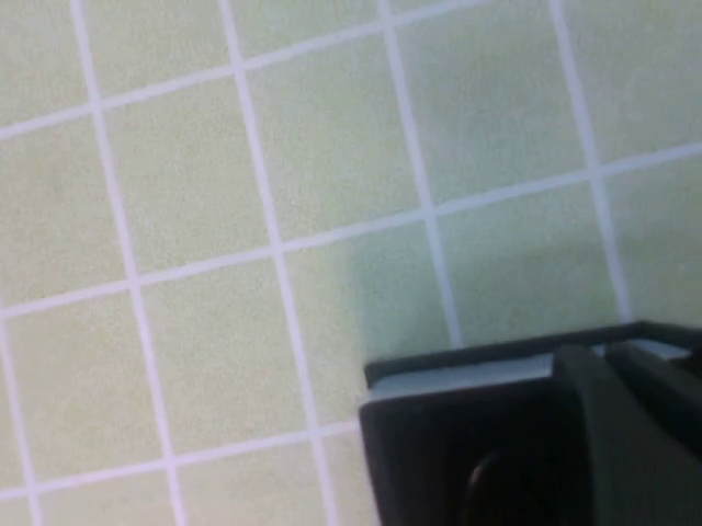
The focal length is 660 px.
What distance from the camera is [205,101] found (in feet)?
0.565

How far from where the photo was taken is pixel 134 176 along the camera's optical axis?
0.175 meters

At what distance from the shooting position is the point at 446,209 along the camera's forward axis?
162 mm

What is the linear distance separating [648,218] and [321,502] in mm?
103

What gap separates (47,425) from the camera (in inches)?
6.97

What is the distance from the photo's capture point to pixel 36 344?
17.8cm

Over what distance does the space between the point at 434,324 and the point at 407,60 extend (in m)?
0.065

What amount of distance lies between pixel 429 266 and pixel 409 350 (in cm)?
2.1

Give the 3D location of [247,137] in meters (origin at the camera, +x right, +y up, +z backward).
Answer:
(-0.026, 0.036, -0.170)

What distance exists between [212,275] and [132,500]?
6.2 cm

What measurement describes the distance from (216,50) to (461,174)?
7.0cm

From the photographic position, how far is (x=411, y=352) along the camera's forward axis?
6.41 inches

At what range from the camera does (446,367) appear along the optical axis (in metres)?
0.160

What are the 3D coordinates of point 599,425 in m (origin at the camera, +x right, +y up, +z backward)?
(0.033, -0.020, -0.088)

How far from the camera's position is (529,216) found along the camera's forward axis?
0.524 feet

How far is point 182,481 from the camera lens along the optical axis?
0.560 feet

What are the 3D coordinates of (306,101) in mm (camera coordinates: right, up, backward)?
(-11, 44, -168)
